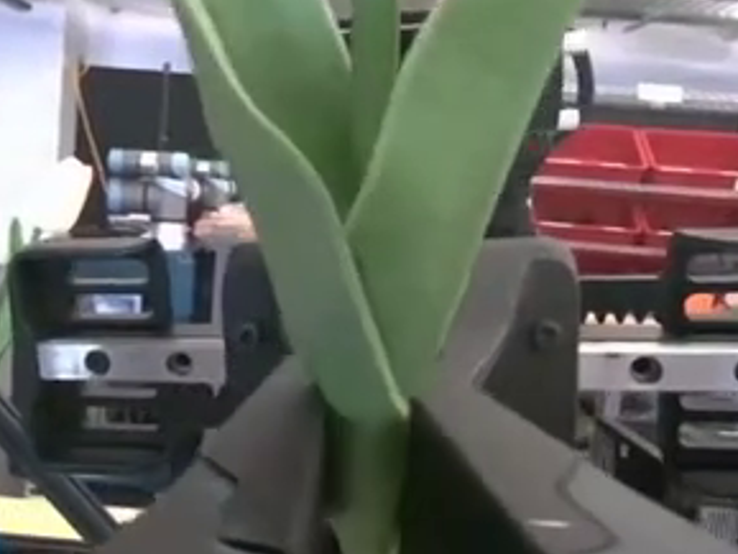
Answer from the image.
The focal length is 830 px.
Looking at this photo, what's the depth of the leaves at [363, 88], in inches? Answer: 3.6 in
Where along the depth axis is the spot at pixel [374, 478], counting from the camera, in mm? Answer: 97 mm
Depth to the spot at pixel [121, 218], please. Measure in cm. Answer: 261.6 cm
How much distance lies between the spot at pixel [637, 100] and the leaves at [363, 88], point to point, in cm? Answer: 415.1 cm
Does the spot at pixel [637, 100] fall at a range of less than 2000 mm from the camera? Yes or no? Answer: No
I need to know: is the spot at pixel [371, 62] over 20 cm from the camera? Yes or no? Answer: No
